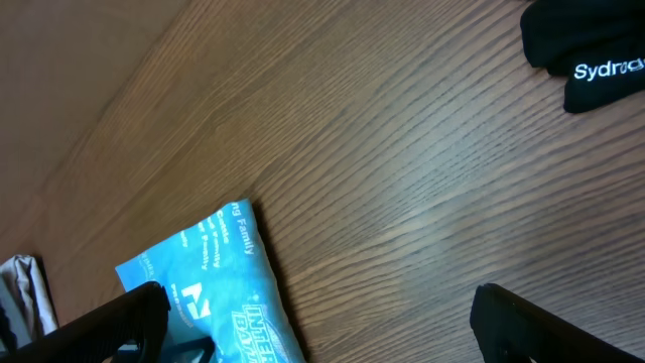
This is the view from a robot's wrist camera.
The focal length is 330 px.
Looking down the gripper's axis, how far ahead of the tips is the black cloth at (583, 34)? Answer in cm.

15.5 centimeters

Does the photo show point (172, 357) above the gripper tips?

no

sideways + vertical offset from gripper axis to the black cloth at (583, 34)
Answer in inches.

6.5 inches to the right, 2.7 inches up

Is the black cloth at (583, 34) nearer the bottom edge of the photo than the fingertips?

no

